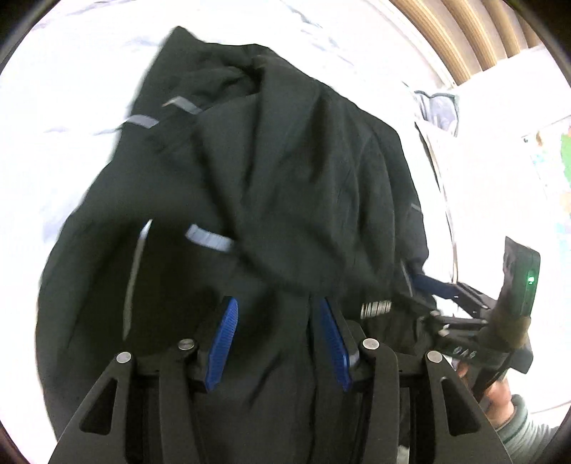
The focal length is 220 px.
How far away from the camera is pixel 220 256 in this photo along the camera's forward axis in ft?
0.532

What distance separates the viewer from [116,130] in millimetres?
150

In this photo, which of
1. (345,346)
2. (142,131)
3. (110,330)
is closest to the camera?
(345,346)

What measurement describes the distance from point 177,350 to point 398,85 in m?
0.973

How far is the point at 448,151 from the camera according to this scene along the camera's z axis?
55.1 centimetres

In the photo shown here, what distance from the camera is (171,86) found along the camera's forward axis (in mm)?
154

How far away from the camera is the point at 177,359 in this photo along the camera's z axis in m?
0.064

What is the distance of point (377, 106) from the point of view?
47.7 cm

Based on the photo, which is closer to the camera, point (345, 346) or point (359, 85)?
point (345, 346)

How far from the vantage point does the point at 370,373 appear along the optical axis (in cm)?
6.2

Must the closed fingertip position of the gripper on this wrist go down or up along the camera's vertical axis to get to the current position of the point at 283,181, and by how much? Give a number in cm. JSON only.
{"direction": "up", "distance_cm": 8.2}

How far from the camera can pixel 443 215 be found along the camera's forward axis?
1.785ft

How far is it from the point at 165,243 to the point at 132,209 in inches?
1.46

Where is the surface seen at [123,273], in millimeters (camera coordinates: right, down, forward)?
(-113, 22, 125)

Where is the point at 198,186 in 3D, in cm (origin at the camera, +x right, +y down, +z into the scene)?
(-6.5, -4.3, 15.9)

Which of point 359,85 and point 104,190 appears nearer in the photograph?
point 104,190

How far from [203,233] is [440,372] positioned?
16.5cm

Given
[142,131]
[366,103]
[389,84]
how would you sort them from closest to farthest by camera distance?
[142,131] → [366,103] → [389,84]

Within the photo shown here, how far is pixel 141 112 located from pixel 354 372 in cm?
22.9

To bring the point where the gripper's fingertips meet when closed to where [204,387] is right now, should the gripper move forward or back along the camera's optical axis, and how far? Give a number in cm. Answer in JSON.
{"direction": "back", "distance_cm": 7.2}

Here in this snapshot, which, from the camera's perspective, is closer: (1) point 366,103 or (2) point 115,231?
(2) point 115,231

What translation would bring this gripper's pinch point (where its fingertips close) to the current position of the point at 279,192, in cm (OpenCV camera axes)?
(-0.2, -7.2, 3.4)

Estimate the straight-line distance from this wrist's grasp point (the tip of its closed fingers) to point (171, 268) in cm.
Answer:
8.3

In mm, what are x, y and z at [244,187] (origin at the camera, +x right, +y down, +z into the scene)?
(-27, -39, 153)

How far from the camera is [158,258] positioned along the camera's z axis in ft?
0.462

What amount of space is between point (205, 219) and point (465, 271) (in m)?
0.666

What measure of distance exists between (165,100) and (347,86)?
0.453 metres
